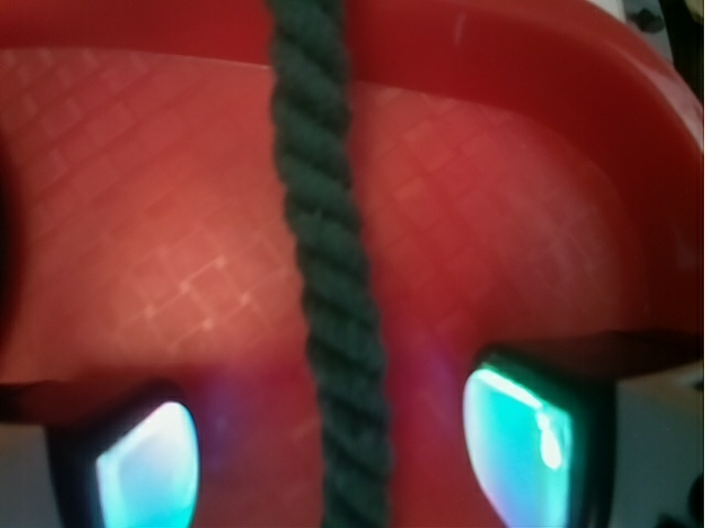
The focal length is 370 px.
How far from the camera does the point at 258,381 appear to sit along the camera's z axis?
7.1 cm

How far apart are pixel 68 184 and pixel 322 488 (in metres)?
0.082

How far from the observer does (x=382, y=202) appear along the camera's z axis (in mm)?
75

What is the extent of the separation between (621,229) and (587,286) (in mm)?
15

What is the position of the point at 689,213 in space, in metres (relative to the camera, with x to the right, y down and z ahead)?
(0.067, -0.011, 0.062)

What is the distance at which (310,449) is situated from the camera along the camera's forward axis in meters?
0.070

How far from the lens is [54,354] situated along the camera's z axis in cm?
7.1

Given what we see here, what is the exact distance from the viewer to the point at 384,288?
0.241ft

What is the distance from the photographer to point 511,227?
0.245 ft

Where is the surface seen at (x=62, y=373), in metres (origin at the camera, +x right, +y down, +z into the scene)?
(-0.056, 0.021, 0.071)

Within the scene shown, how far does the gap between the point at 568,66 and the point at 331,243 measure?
0.187 ft

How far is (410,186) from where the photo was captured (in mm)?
75

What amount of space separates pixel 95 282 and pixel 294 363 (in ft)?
0.145

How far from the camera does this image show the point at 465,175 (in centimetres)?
7.5

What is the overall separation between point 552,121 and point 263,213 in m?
0.064

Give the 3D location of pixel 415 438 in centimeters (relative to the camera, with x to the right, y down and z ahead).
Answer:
(1.6, 3.4, 7.2)

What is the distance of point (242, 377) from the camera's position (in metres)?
0.071

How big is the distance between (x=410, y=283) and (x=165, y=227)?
5.1cm
